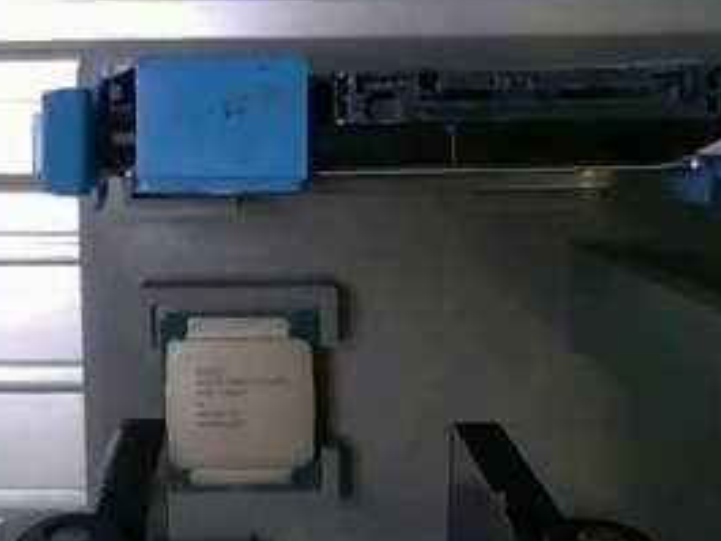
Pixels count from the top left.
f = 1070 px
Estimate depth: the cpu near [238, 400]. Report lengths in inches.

About 11.8 inches from the camera.

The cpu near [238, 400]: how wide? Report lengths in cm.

Roughly 4.3 centimetres.

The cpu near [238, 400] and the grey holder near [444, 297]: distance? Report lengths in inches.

They're about 2.7 inches apart.

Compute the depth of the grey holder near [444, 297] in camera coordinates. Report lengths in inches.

It's about 12.3 inches away.

